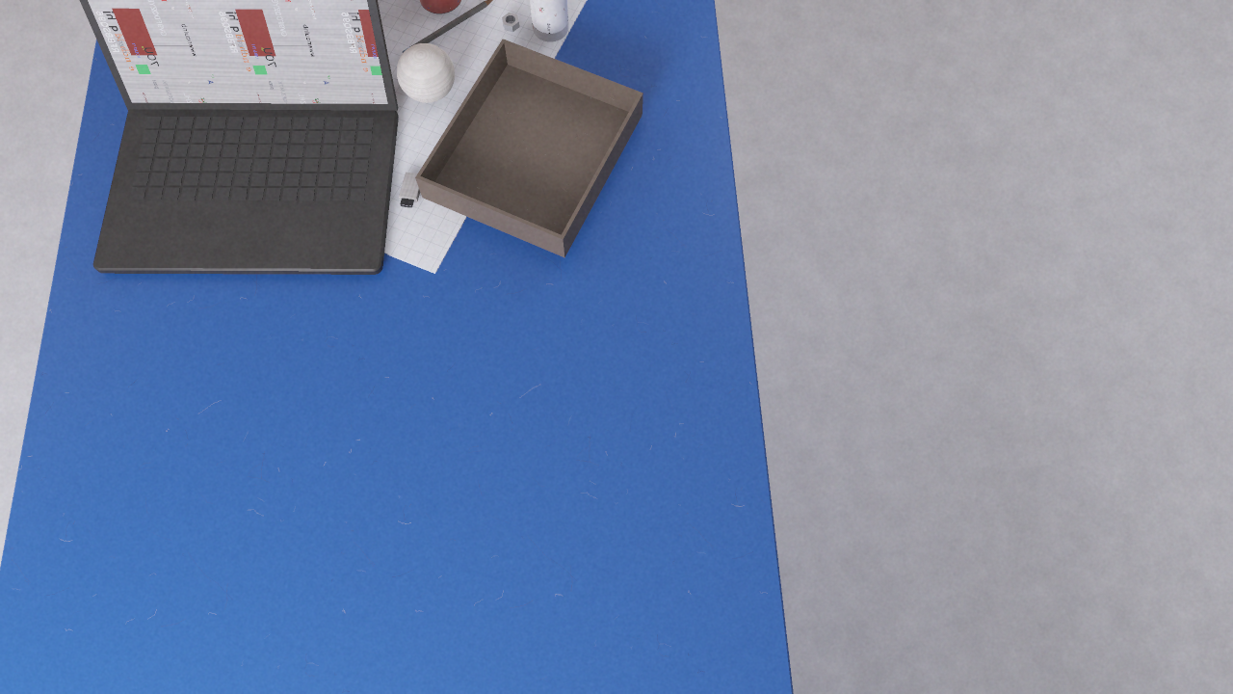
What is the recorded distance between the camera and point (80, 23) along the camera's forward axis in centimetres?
228.7

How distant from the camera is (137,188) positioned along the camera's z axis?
1.086m

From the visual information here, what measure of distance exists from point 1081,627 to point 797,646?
52.9 centimetres

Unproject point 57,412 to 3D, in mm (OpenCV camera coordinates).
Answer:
(-582, 68, 1004)

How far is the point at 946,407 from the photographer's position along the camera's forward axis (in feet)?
6.359

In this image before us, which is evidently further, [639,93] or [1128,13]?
[1128,13]

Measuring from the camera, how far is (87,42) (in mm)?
2266

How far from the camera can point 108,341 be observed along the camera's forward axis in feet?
3.391

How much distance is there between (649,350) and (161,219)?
22.15 inches

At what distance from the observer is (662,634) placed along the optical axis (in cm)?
92.3

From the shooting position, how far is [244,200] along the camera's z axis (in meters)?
1.081

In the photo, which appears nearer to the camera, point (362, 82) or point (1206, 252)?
point (362, 82)

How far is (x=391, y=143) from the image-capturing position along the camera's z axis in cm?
111.1

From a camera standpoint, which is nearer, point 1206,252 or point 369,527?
point 369,527

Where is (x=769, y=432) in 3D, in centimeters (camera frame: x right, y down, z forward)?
(30.4, 17.0, 191.8)

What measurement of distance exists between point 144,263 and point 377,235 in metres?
0.252

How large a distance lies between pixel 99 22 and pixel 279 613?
2.171ft
